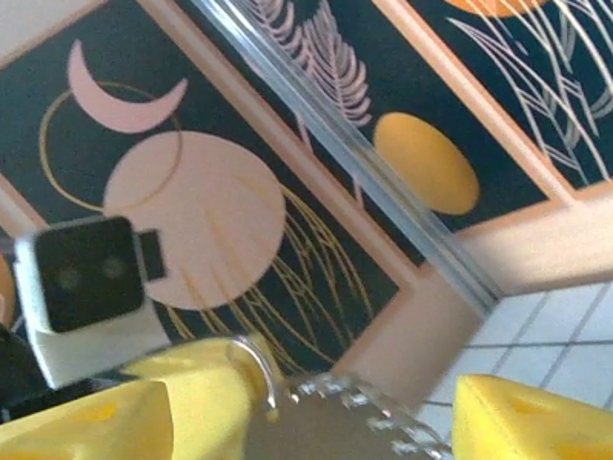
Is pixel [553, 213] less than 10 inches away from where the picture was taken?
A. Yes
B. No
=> B.
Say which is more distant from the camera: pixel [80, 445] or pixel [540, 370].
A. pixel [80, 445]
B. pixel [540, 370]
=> B.
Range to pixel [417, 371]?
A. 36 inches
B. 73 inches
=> A.
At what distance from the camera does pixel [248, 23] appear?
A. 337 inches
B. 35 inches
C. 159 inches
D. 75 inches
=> B.
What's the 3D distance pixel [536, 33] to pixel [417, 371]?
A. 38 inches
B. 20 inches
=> B.
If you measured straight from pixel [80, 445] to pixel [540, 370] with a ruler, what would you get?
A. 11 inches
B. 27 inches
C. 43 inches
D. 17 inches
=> B.
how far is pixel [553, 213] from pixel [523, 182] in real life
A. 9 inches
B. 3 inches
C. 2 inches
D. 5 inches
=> C.
